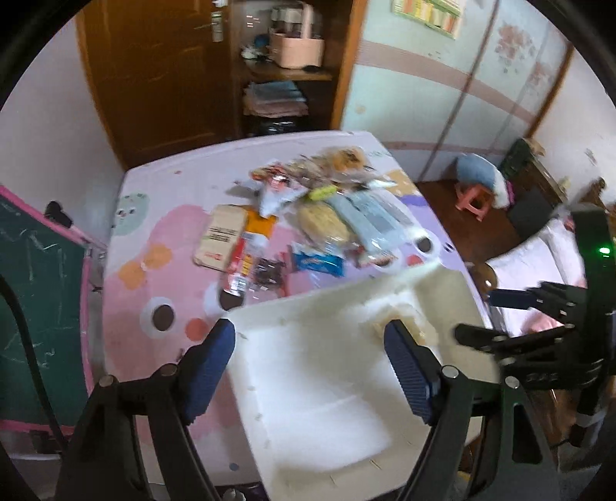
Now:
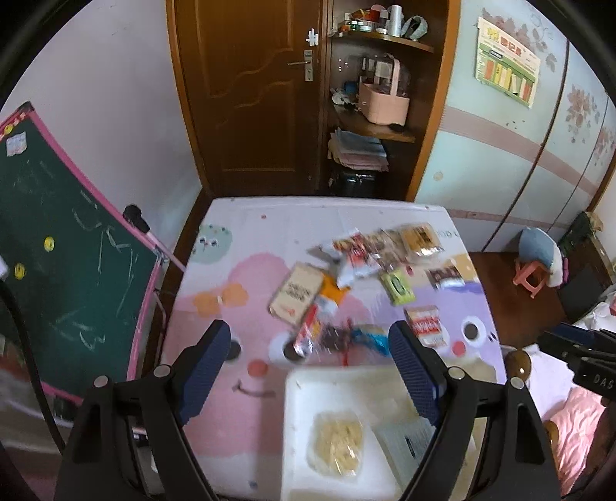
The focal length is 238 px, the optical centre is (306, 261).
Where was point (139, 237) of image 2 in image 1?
[64, 234]
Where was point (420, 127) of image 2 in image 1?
[337, 64]
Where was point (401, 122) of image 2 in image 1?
[316, 63]
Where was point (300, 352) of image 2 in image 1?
[234, 292]
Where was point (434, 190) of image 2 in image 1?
[357, 124]
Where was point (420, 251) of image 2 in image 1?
[347, 171]
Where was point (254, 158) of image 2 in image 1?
[170, 131]
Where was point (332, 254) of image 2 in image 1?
[251, 186]
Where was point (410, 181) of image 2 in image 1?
[331, 118]
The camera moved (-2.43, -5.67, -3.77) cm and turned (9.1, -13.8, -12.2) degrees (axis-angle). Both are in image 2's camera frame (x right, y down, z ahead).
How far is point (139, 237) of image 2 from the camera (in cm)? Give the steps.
Match in image 1: (64, 234)
Lens distortion: too large to triangulate
Depth by eye: about 56.6 cm
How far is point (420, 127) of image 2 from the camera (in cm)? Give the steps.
Match in image 1: (337, 64)
Lens distortion: too large to triangulate
Depth by eye: about 75.2 cm
